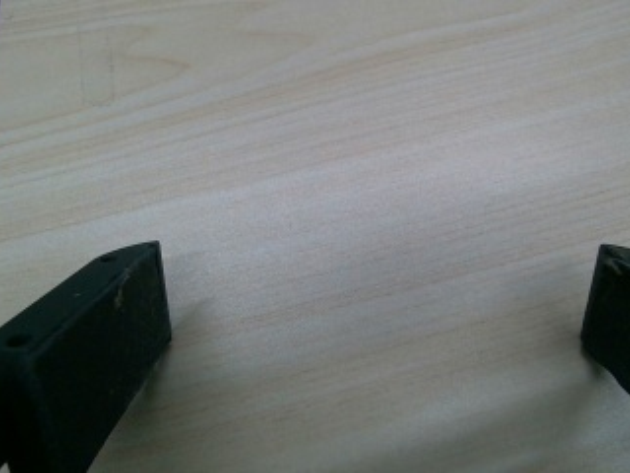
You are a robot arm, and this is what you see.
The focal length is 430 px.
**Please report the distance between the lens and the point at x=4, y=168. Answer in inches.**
About 5.3 inches from the camera.

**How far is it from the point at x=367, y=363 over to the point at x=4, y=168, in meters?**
Around 0.124 meters.

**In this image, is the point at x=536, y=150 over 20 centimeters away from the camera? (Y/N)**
N.

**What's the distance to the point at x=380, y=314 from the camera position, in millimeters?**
107 millimeters or so.

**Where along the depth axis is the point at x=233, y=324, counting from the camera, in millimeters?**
Somewhere near 110 millimeters.

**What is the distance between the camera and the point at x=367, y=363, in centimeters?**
Estimated at 10.3 centimeters.

